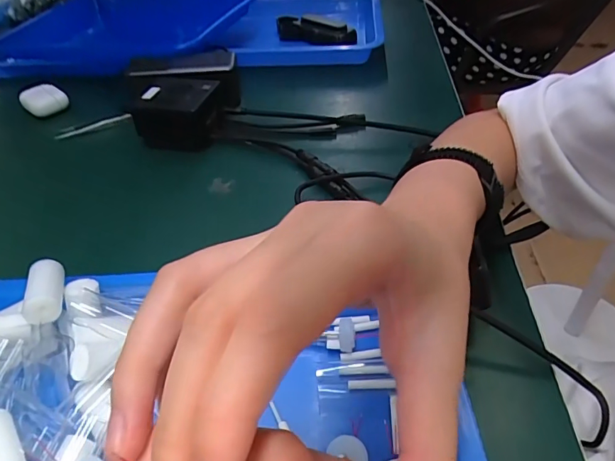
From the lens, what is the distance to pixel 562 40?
4.265ft

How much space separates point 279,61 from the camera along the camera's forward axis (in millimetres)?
630

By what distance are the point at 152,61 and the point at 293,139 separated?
0.23 meters

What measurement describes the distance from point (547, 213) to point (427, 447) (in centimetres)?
27.1

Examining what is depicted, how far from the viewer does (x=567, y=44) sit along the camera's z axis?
1.33m

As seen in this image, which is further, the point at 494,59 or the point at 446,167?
the point at 494,59

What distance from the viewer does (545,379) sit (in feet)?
0.88

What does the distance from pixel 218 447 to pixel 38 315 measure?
0.21 m

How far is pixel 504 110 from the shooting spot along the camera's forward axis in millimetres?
326

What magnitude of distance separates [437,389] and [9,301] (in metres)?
0.29

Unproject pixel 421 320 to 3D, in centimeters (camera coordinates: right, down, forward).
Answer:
(3.6, 2.8, 14.1)

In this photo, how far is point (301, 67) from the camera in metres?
0.64

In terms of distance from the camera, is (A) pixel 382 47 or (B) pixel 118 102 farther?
(A) pixel 382 47

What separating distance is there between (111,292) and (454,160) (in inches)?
9.00

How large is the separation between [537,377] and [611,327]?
995mm

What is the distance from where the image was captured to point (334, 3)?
797mm

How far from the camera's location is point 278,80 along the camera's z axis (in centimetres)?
62.5

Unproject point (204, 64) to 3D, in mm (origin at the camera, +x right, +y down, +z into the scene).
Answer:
(-123, -200, 535)

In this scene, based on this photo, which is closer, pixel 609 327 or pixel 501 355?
pixel 501 355

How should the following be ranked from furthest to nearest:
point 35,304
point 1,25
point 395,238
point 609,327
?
point 609,327
point 1,25
point 35,304
point 395,238

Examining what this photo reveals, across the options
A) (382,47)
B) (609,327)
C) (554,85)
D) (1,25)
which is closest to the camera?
(554,85)

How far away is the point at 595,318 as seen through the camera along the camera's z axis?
106.7 centimetres

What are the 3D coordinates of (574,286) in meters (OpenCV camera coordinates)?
(0.671, 0.142, 1.123)
